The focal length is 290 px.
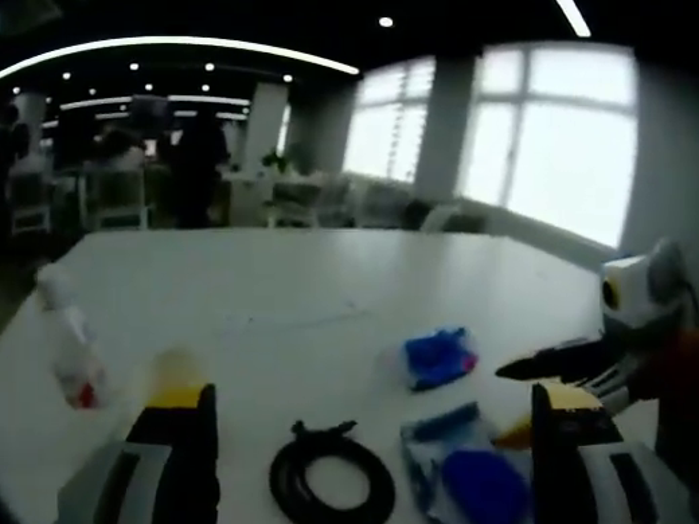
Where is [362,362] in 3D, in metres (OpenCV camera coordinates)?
(0.017, 0.140, 0.383)

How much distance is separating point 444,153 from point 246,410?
3047 mm

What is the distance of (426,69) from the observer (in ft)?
9.556

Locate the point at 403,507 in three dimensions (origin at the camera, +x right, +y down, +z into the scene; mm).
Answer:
(42, 214, 178)

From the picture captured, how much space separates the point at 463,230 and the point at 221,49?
4601 millimetres

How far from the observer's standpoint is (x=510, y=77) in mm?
2015

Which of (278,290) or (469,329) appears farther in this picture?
(278,290)

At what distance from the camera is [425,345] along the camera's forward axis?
1.215 feet

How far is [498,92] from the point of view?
2164 mm

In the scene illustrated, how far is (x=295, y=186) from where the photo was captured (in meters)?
3.147

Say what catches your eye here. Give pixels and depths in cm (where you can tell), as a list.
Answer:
- coiled black cable (331, 484)
- clear plastic bottle (70, 348)
- white counter (307, 288): 58.8 cm
- smaller blue packet (438, 356): 38.2 cm

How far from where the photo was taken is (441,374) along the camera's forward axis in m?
0.361

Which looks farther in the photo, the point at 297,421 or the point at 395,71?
the point at 395,71

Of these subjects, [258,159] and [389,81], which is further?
[258,159]

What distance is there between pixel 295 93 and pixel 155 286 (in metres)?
5.988

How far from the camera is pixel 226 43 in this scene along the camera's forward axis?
2.730 m

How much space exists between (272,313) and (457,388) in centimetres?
31.7

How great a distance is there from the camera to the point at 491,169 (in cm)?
237.1
